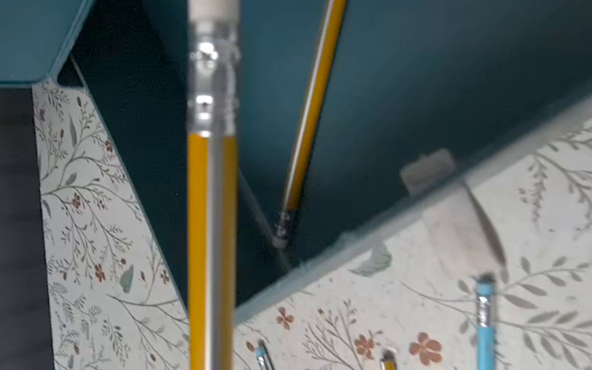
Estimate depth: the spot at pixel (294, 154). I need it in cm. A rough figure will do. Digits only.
20

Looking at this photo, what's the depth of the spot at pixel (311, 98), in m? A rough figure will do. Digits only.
0.19

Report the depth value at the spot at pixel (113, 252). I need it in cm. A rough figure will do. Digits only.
45

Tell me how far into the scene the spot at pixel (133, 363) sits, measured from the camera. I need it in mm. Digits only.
444

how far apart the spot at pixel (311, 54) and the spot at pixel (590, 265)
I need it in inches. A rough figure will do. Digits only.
6

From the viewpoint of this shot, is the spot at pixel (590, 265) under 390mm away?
Yes.

